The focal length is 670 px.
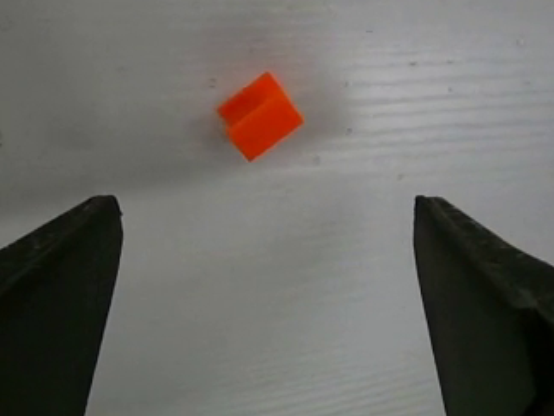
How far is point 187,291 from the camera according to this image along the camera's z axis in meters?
0.184

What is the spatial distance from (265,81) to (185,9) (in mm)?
25

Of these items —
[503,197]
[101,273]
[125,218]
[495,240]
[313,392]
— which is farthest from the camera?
[313,392]

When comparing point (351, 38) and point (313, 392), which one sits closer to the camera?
point (351, 38)

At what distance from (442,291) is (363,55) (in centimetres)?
6.4

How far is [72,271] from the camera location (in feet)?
0.411

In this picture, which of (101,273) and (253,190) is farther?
(253,190)

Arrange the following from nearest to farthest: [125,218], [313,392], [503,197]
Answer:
1. [125,218]
2. [503,197]
3. [313,392]

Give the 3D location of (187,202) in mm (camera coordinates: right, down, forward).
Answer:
(-23, -2, 171)

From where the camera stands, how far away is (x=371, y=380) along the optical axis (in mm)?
215

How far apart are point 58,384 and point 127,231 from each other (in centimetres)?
5.8

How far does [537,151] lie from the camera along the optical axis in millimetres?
187

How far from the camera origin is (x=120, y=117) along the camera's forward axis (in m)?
0.156

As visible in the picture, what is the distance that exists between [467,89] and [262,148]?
0.060 meters

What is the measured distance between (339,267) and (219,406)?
0.057m

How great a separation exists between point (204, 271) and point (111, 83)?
5.7 centimetres

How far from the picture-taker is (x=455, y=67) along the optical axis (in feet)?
0.553

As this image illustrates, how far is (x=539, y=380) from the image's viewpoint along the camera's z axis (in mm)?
79

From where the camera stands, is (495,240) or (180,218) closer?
(495,240)

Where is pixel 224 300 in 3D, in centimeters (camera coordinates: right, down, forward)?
(-1.4, 2.5, 18.8)

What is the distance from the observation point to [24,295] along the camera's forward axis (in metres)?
0.103

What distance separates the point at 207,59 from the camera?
154 mm

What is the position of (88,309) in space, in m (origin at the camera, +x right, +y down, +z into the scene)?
(-0.037, 0.019, 0.134)
